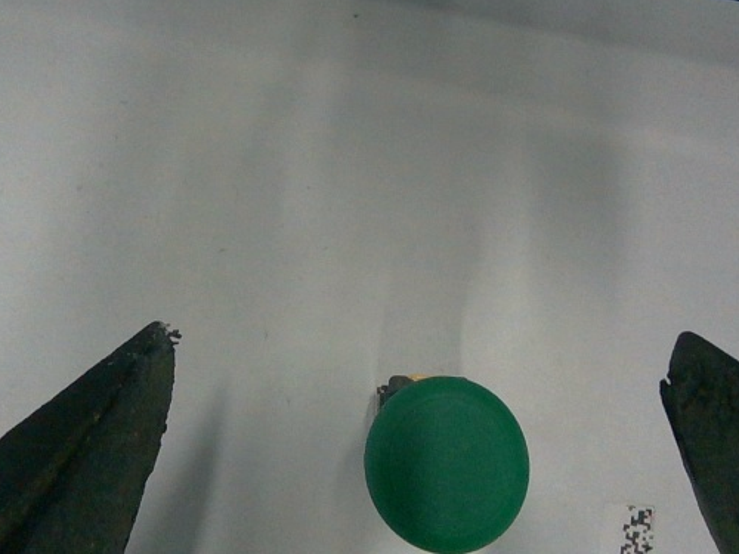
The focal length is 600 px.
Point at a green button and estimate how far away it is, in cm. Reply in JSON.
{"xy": [447, 463], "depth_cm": 13.4}
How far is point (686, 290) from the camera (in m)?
0.231
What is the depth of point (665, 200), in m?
0.244
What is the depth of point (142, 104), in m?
0.247
